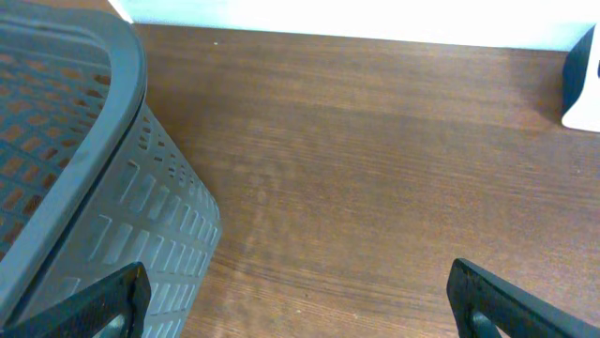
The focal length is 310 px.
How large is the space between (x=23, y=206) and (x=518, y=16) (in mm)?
713

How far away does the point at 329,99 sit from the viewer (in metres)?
0.487

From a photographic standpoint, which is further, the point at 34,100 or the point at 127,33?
the point at 34,100

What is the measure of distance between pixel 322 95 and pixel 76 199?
40.3cm

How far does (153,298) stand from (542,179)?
0.470 metres

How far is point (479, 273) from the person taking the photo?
0.082 m

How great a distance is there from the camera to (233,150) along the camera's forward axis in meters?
0.470

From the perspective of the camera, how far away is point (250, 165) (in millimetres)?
455

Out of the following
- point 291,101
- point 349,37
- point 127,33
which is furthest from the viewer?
point 349,37

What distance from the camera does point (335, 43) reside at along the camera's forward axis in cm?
53.3

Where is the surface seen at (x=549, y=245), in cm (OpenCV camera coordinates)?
(29.7, 9.0, 35.9)

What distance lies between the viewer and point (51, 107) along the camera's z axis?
1.034 ft

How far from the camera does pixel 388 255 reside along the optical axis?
1.240 ft

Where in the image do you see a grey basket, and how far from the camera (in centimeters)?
[76,169], 14.1 centimeters

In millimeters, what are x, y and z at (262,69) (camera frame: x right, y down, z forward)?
(-66, -176, 530)

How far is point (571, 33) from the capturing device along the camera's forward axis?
0.440 meters

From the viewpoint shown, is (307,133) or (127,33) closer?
(127,33)

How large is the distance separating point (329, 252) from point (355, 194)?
0.085m
